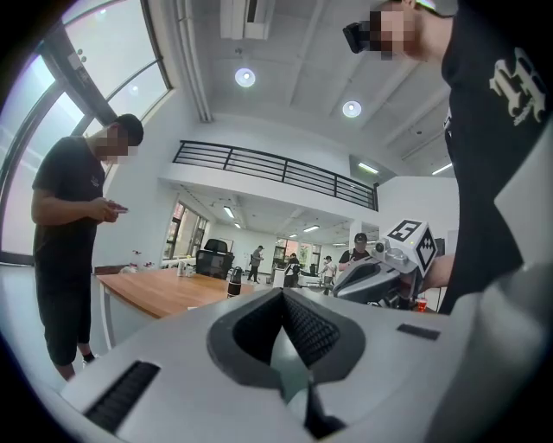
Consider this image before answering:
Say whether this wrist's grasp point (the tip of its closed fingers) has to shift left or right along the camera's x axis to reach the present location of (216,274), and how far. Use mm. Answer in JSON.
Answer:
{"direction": "left", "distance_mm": 902}

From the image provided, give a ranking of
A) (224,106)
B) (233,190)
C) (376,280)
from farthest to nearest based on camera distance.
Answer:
(224,106) → (233,190) → (376,280)

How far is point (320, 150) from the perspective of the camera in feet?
12.40

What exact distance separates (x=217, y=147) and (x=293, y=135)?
2371mm

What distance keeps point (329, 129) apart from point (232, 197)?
3.94m

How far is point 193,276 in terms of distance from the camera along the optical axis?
47.18 inches

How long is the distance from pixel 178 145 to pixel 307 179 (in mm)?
3858

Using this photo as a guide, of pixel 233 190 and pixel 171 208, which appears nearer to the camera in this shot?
pixel 233 190

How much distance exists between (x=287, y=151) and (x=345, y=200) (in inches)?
84.82

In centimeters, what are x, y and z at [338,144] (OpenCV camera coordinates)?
(199.3, -265.6, 380.9)

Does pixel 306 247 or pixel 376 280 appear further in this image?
pixel 306 247

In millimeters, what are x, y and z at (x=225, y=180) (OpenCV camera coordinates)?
(-1249, -994, 2806)

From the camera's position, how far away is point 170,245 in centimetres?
402.4

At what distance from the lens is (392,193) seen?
2985 millimetres

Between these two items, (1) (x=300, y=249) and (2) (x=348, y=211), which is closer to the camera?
(2) (x=348, y=211)

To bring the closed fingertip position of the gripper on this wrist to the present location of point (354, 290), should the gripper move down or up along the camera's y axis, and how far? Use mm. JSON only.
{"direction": "down", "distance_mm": 47}

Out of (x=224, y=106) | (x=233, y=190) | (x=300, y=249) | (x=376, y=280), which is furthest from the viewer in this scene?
(x=300, y=249)

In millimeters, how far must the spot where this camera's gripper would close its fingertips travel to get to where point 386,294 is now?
180

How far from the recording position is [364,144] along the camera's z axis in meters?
3.93

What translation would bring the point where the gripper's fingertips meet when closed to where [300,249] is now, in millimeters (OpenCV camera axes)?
(941, 1132, 5680)

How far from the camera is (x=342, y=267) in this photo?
1.65 meters

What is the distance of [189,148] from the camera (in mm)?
2982

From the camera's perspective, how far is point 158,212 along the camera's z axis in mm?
2844

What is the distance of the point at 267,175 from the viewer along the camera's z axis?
3239 millimetres

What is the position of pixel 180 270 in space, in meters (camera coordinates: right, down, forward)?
(-0.972, 0.461, 1.061)

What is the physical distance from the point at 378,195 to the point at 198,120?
252.58 inches

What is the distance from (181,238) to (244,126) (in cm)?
493.2
